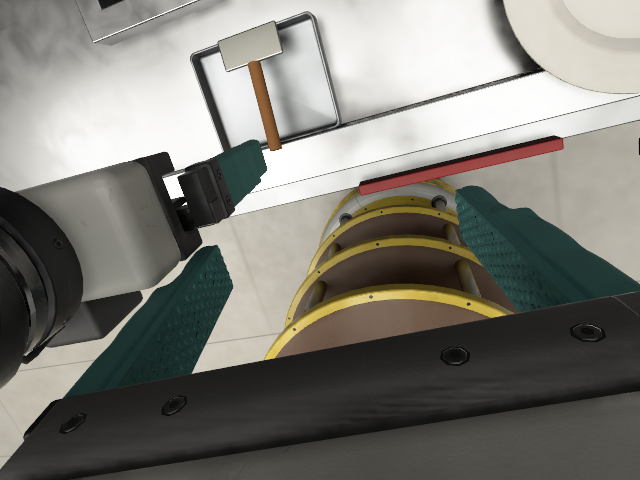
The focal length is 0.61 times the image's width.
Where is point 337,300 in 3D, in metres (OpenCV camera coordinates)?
(0.028, 0.097, 0.636)

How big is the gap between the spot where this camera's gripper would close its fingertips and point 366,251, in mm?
657

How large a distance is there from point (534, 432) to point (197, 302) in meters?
0.13

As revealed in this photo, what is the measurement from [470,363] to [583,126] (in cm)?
51.3

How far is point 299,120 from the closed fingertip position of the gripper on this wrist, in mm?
357

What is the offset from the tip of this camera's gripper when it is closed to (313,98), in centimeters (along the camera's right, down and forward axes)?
(-1.6, -17.7, 30.7)

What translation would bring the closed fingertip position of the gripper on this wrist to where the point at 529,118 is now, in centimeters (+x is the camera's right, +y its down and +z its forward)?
(21.7, -13.1, 24.0)

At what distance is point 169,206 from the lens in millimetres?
170

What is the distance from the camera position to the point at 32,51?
0.54 metres

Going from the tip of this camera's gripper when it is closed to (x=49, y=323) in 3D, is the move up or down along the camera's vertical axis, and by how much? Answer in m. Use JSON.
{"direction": "down", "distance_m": 0.029}

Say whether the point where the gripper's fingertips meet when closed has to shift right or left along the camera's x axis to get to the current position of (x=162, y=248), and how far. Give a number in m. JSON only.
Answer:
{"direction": "left", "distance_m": 0.071}

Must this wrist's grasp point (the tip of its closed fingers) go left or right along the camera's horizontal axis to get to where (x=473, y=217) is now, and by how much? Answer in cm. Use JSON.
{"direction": "right", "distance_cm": 5.0}

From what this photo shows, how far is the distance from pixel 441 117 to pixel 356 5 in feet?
0.53

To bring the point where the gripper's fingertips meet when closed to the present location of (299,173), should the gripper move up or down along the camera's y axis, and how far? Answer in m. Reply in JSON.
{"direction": "up", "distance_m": 0.083}

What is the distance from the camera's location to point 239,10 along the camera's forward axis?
47.5 cm

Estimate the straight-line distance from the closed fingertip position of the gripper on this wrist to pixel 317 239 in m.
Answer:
1.40

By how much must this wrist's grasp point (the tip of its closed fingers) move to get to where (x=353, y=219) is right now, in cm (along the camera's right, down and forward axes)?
(8.2, -5.5, 87.5)

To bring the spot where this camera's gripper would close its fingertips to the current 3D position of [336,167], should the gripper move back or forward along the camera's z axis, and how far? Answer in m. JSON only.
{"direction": "forward", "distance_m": 0.296}

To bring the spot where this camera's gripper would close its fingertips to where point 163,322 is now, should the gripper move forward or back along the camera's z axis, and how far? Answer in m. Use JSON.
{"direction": "back", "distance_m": 0.056}

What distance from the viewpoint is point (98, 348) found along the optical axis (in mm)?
2016
